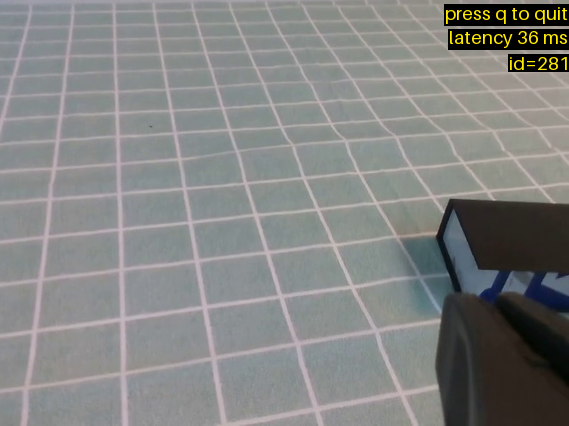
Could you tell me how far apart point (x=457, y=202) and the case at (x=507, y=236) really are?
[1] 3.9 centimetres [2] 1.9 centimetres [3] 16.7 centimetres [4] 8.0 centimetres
1
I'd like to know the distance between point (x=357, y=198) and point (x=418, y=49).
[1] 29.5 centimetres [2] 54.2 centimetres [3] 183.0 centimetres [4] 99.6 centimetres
1
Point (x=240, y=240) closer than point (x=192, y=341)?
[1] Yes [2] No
2
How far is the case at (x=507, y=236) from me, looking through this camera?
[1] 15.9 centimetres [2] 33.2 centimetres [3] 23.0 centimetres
2
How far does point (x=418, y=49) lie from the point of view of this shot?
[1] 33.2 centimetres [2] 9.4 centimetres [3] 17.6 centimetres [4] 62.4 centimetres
4
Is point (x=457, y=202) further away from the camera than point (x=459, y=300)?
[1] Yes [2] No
1
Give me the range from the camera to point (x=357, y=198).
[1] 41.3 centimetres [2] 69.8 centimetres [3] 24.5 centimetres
1
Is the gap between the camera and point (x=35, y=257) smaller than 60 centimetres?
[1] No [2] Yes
2
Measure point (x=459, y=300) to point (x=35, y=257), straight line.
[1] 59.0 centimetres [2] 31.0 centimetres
2
